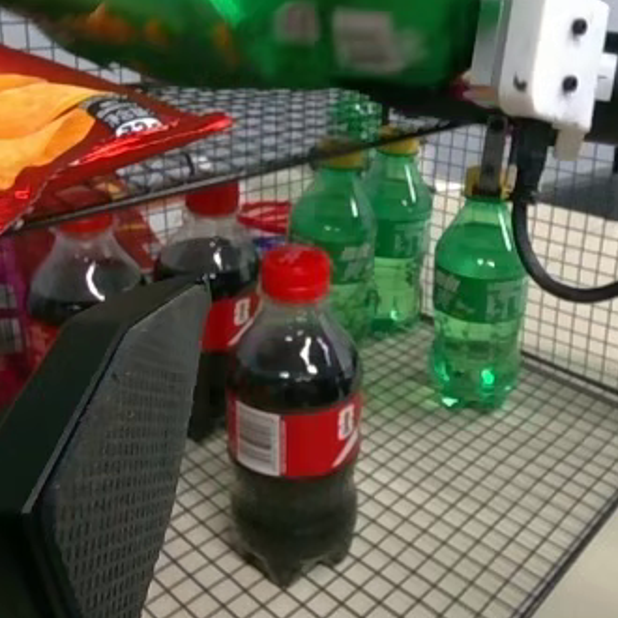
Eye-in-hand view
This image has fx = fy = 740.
width of the cola bottles at (285, 409) in scene (centimetres): 5.7
